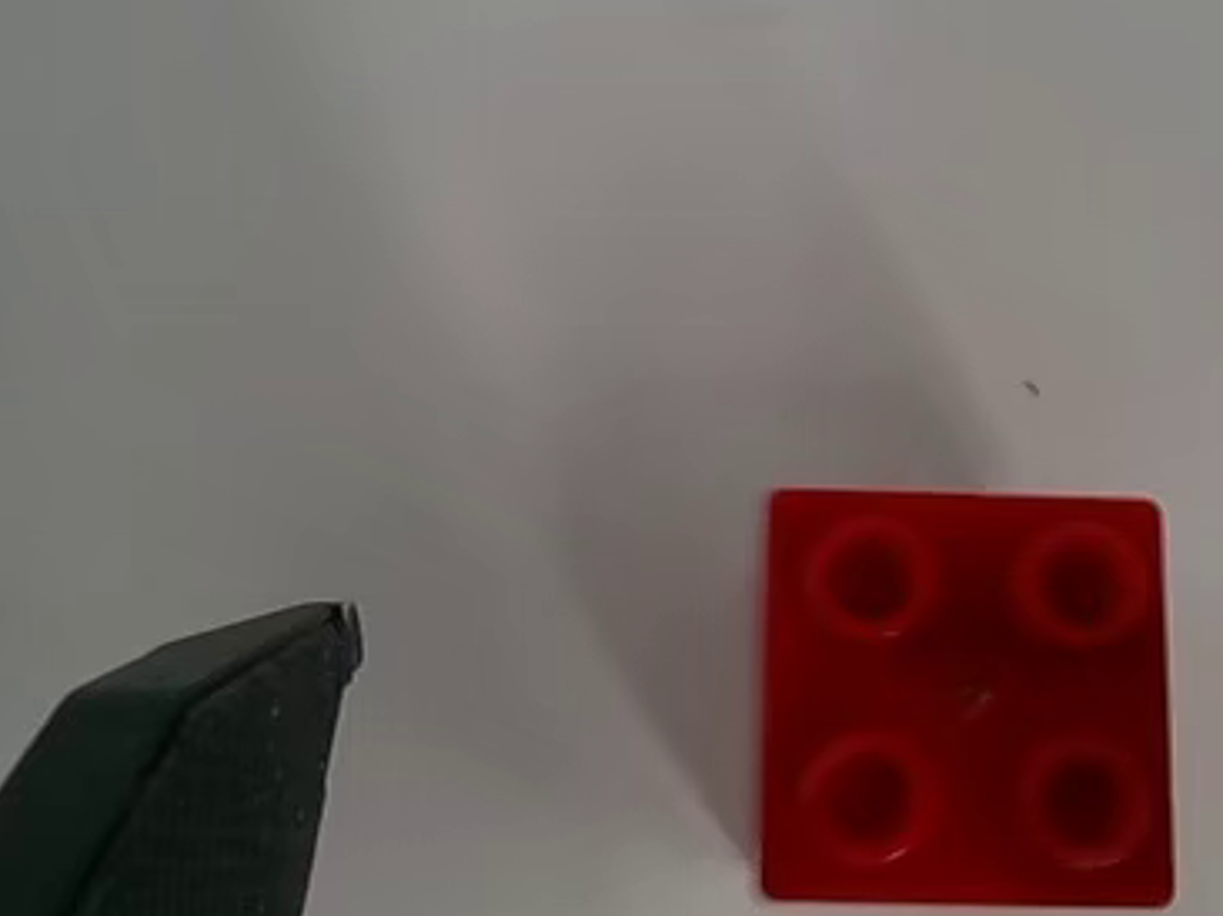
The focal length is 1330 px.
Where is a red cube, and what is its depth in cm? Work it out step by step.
Position in the image: (970, 693)
Endpoints: (964, 905), (969, 494)
Size in the image = sqrt((969 - 964)^2 + (905 - 494)^2) = 411 px
True size ≈ 3.3 cm
Distance from the camera = focal length * true size / size in the image = 1330 * 3.3 / 411 = 10.7 cm
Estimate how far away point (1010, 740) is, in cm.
10.2
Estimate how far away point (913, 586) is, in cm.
10.6
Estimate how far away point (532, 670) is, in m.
0.126
